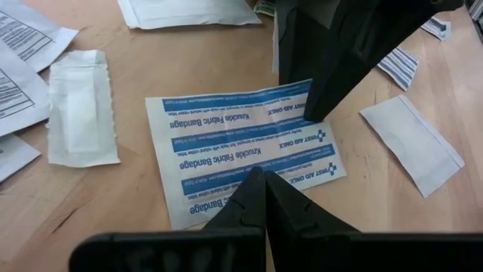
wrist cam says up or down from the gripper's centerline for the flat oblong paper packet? Up
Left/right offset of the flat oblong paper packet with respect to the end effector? 0.011 metres left
